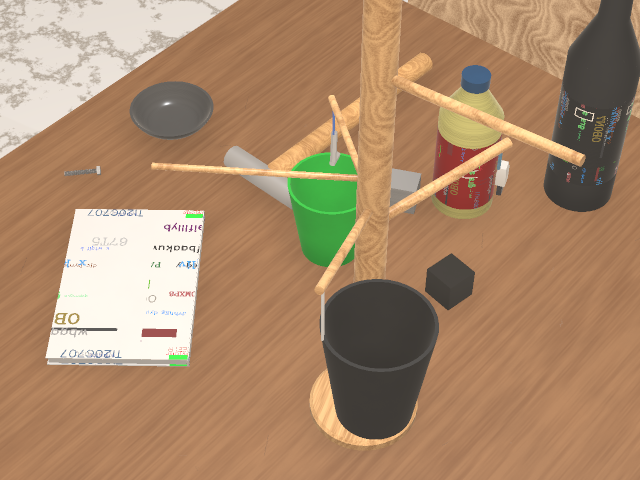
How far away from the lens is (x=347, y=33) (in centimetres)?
161.7

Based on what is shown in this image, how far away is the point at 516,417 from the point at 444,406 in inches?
2.72

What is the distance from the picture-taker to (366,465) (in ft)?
3.857

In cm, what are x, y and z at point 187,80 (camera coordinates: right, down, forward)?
(-16.2, -19.5, 155.2)

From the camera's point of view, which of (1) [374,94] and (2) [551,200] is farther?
(2) [551,200]

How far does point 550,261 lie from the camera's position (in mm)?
1350

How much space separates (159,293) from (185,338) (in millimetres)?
67

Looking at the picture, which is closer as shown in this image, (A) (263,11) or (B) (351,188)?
(B) (351,188)

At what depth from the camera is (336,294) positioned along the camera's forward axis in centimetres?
98.8

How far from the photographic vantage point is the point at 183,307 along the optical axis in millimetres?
1291

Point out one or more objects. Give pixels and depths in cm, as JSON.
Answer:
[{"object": "bowl", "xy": [171, 110], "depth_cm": 150.8}, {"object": "cup", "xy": [378, 341], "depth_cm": 103.8}]

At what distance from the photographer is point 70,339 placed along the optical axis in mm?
1262

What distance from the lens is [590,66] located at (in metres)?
1.265

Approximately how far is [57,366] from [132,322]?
0.085 meters

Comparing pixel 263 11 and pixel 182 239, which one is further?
pixel 263 11

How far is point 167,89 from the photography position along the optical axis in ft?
4.961

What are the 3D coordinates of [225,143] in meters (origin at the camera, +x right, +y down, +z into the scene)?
(-0.110, -0.112, 1.475)

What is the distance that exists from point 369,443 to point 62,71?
2.069 m
